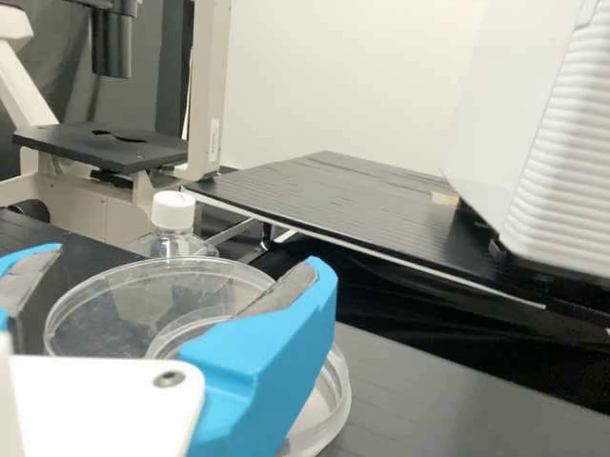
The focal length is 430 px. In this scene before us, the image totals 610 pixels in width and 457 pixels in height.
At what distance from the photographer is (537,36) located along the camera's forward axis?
1.237ft

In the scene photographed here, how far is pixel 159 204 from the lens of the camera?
0.395 metres

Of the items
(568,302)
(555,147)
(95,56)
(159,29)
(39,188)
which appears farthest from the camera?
(159,29)

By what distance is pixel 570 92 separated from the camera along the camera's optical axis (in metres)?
0.296

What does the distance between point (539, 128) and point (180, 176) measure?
0.368 metres

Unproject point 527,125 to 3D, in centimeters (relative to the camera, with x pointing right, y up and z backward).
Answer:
(18.5, 8.5, -36.0)

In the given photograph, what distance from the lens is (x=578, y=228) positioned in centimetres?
31.1

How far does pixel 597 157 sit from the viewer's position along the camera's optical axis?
297 mm

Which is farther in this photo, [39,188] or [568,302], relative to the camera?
[39,188]

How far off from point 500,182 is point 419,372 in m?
0.232

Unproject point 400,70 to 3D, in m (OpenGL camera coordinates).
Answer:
(0.229, 0.375, -1.030)

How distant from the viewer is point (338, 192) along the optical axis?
61.5 centimetres

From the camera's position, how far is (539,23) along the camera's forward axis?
376mm

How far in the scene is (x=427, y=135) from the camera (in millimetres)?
1047

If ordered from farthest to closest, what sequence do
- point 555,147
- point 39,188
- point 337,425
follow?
point 39,188, point 555,147, point 337,425

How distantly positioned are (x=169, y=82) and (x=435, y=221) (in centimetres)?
82.5

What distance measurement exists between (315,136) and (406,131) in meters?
0.240

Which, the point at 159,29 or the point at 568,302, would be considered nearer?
the point at 568,302

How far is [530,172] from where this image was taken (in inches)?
13.00

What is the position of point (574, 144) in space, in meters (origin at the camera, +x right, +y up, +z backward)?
(0.186, 0.058, -0.297)

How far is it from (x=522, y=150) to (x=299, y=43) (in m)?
0.870

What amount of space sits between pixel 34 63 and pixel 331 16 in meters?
0.658

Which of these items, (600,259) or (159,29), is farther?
(159,29)
